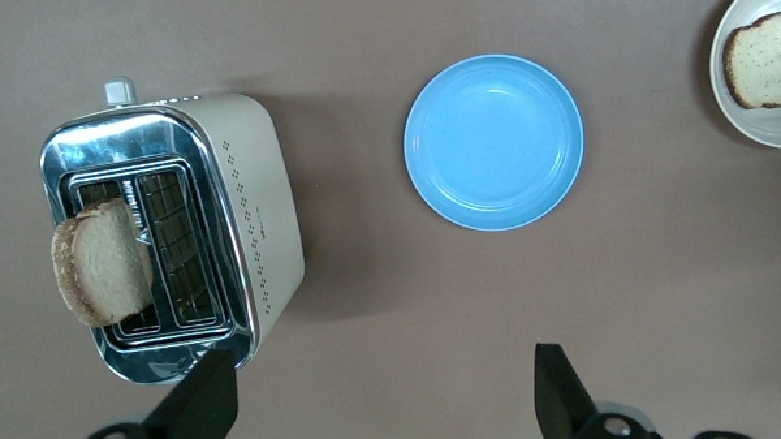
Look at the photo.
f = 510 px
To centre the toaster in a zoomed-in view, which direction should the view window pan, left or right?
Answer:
left
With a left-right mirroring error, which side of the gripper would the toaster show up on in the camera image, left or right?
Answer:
right
